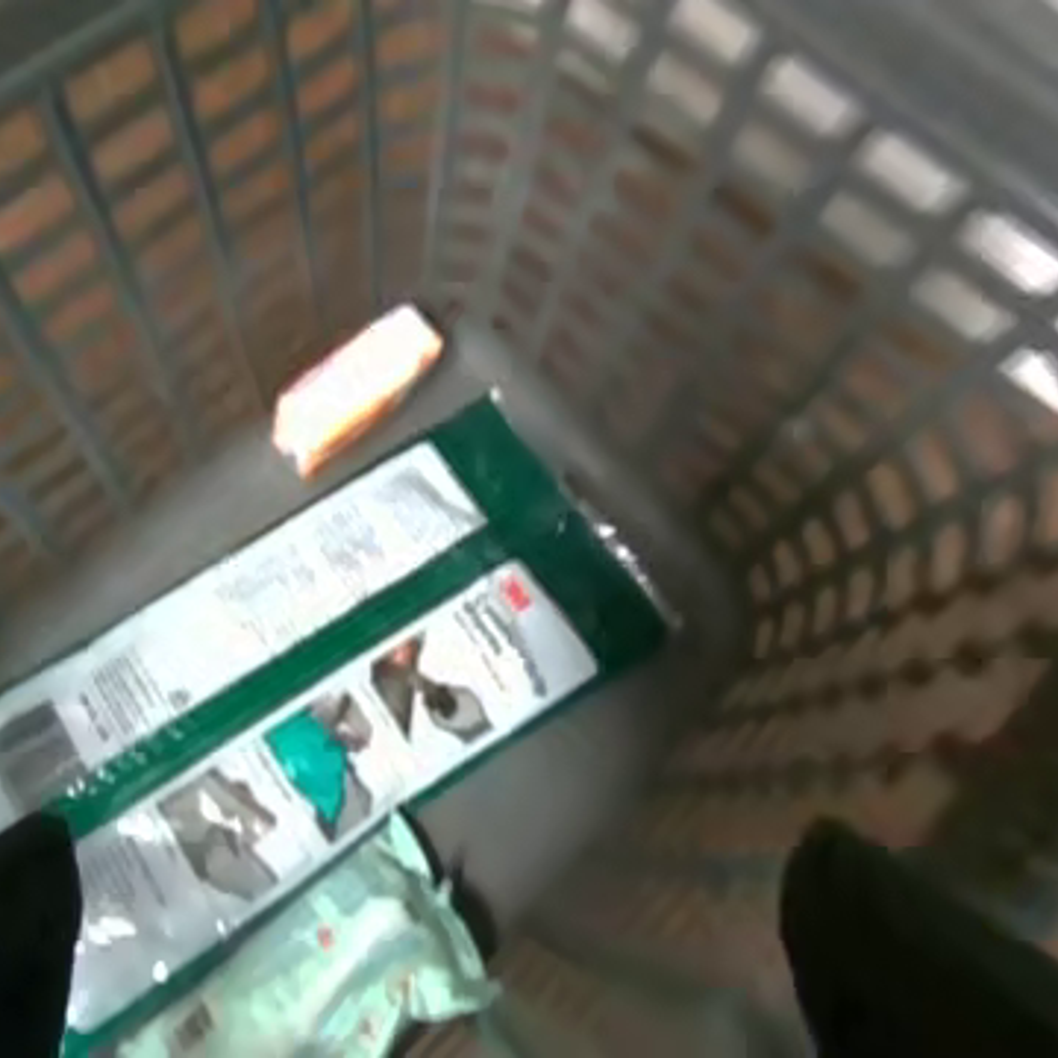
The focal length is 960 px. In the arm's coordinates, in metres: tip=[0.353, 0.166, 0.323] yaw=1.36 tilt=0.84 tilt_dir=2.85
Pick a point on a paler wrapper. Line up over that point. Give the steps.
Paler wrapper: at (330, 956)
Going straight down, the gripper lands at: (352, 899)
Error right in the picture ~ -0.008 m
Error up in the picture ~ -0.020 m
Picture right, in the arm's axes = (cos(yaw), sin(yaw)) = (cos(1.36), sin(1.36)) = (0.209, 0.978)
Picture up, in the arm's axes = (-sin(yaw), cos(yaw)) = (-0.978, 0.209)
Move = error right * picture right + error up * picture up = -0.008 * (0.209, 0.978) + (-0.020) * (-0.978, 0.209) = (0.018, -0.012) m
New position = tip + move = (0.353, 0.166) + (0.018, -0.012) = (0.371, 0.154) m
Distance to move = sqrt(0.018**2 + (-0.012)**2) = 0.022 m
Lined up before moving (within 0.02 m)? 0.022 >= 0.02, so no
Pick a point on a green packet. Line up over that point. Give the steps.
Green packet: at (271, 692)
Going straight down, the gripper lands at: (352, 899)
Error right in the picture ~ -0.035 m
Error up in the picture ~ 0.078 m
Picture right, in the arm's axes = (cos(yaw), sin(yaw)) = (cos(1.36), sin(1.36)) = (0.209, 0.978)
Picture up, in the arm's axes = (-sin(yaw), cos(yaw)) = (-0.978, 0.209)
Move = error right * picture right + error up * picture up = -0.035 * (0.209, 0.978) + 0.078 * (-0.978, 0.209) = (-0.084, -0.018) m
New position = tip + move = (0.353, 0.166) + (-0.084, -0.018) = (0.269, 0.148) m
Distance to move = sqrt((-0.084)**2 + (-0.018)**2) = 0.086 m
Lined up before moving (within 0.02 m)? 0.086 >= 0.02, so no
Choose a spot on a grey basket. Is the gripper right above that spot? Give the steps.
Grey basket: at (889, 383)
Going straight down, the gripper lands at: (352, 899)
Error right in the picture ~ 0.161 m
Error up in the picture ~ 0.151 m
Picture right, in the arm's axes = (cos(yaw), sin(yaw)) = (cos(1.36), sin(1.36)) = (0.209, 0.978)
Picture up, in the arm's axes = (-sin(yaw), cos(yaw)) = (-0.978, 0.209)
Move = error right * picture right + error up * picture up = 0.161 * (0.209, 0.978) + 0.151 * (-0.978, 0.209) = (-0.114, 0.189) m
New position = tip + move = (0.353, 0.166) + (-0.114, 0.189) = (0.239, 0.355) m
Distance to move = sqrt((-0.114)**2 + 0.189**2) = 0.221 m
Lined up (within 0.02 m)? 0.221 >= 0.02, so no
